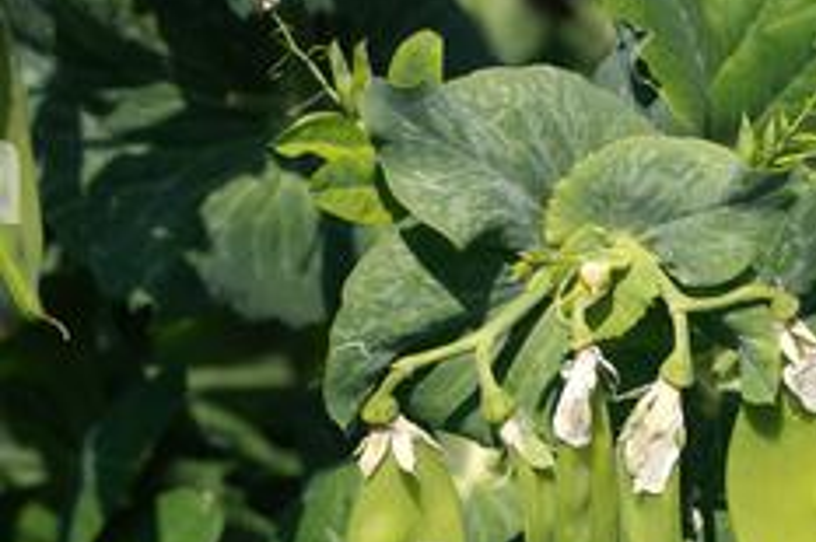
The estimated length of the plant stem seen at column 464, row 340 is 3 centimeters.
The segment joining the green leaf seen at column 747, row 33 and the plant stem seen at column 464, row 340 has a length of 10 centimeters.
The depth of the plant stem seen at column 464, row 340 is 58 centimeters.
